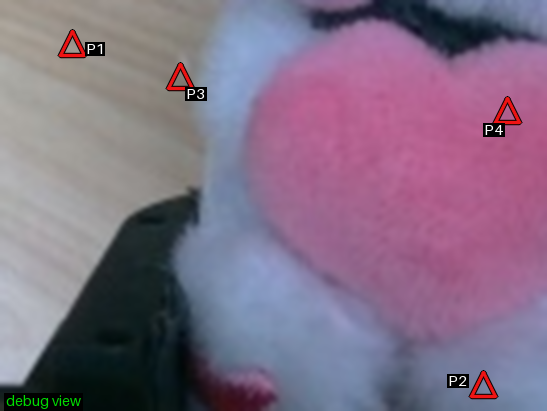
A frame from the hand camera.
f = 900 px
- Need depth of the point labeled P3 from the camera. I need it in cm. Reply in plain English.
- From the viewpoint of this photo, the point labeled P3 is 17.7 cm away.
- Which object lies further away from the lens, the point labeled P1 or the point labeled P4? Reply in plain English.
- Measured from the camera, the farther of the point labeled P1 and the point labeled P4 is the point labeled P1.
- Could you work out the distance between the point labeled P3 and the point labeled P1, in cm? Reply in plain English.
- The straight-line distance between the point labeled P3 and the point labeled P1 is 2.2 cm.
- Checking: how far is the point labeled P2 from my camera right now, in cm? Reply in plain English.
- Measured from the camera, the point labeled P2 is 6.7 cm away.
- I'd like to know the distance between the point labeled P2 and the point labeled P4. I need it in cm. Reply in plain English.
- From the point labeled P2 to the point labeled P4 it is 2.1 cm.
